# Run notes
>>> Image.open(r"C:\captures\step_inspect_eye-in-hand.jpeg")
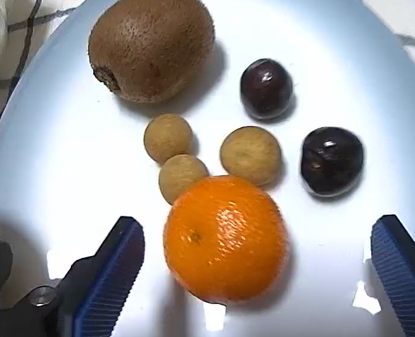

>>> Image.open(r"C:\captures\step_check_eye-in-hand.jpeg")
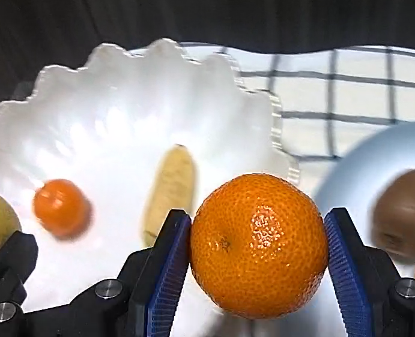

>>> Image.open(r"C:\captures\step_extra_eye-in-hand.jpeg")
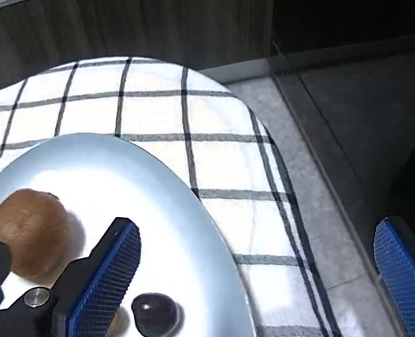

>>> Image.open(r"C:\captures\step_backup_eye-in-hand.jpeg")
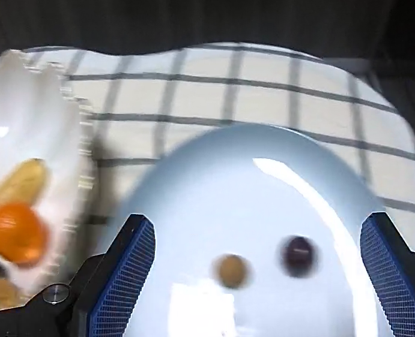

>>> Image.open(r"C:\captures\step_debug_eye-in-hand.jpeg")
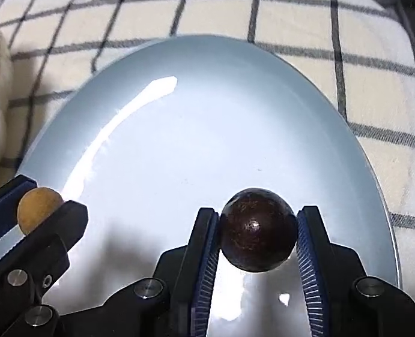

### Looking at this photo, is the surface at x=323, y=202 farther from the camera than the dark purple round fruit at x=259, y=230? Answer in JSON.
{"estimate": true}

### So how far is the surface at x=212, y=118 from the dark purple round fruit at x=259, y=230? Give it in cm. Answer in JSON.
{"estimate_cm": 13.1}

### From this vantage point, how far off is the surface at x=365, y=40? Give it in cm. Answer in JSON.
{"estimate_cm": 23.6}

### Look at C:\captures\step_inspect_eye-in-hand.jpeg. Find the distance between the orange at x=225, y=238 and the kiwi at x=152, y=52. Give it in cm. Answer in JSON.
{"estimate_cm": 8.8}

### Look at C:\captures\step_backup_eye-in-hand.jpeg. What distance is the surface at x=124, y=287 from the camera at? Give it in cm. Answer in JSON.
{"estimate_cm": 9.6}

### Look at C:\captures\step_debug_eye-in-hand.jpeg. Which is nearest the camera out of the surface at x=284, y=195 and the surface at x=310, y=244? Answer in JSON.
{"estimate": "surface at x=310, y=244"}

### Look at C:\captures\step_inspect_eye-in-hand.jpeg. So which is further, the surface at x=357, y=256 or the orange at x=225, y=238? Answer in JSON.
{"estimate": "surface at x=357, y=256"}

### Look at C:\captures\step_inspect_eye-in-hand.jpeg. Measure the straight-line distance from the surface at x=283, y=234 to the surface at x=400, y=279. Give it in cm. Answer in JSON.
{"estimate_cm": 4.7}

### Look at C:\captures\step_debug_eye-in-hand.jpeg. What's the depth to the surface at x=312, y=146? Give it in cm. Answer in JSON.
{"estimate_cm": 20.0}

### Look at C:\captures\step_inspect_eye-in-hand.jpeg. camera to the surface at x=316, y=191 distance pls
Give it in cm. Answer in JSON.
{"estimate_cm": 15.4}

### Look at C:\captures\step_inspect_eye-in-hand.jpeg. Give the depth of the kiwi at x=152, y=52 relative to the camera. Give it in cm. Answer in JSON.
{"estimate_cm": 15.8}

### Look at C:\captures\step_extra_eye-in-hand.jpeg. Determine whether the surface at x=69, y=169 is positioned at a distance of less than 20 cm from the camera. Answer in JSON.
{"estimate": false}

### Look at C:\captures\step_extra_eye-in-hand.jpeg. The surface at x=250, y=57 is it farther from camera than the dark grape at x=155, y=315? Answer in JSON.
{"estimate": true}

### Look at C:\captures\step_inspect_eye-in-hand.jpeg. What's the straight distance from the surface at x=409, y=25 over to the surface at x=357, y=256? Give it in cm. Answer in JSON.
{"estimate_cm": 15.5}

